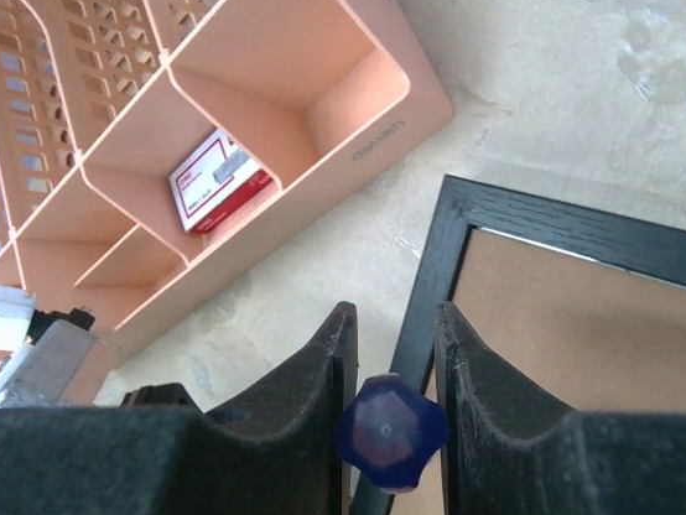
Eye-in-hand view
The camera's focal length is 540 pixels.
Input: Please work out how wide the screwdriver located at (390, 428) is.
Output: Roughly 1.8 centimeters.
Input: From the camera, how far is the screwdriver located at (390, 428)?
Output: Depth: 9.8 centimeters.
